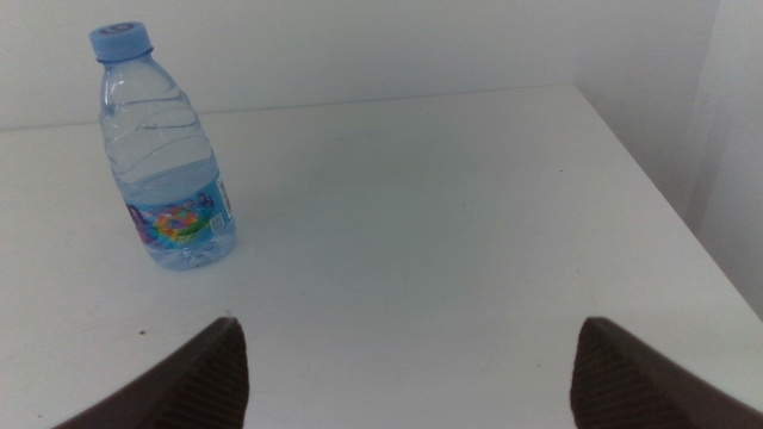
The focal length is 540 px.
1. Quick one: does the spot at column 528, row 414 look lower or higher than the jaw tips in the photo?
lower
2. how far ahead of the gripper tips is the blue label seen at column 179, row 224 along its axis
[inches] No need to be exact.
9
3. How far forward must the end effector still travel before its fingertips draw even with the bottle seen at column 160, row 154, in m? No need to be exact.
0.23
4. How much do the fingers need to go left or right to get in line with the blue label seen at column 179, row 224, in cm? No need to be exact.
left: 14
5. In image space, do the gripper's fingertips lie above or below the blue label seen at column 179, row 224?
below
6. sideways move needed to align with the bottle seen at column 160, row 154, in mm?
left: 143
